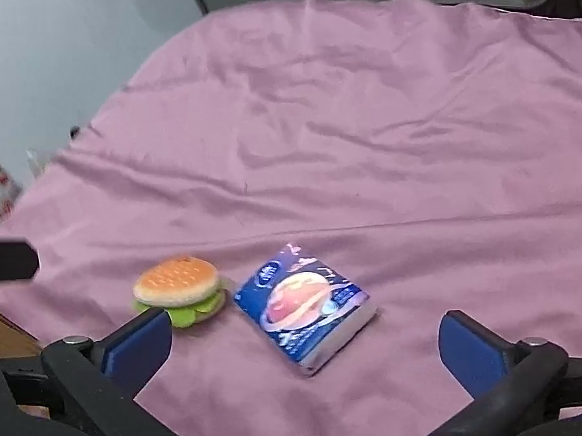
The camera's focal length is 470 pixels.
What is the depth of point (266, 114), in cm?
42.0
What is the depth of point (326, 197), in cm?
32.7
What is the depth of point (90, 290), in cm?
35.6
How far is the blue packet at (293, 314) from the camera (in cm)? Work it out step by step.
Physical size ~ 5.1 cm
Endpoints: (269, 339), (336, 272)
Size in pixels = sqrt((336 - 269)**2 + (339 - 272)**2) = 95 px
Distance from the camera = focal length * physical size / size in pixels = 470 * 5.1 / 95 = 25.2 cm
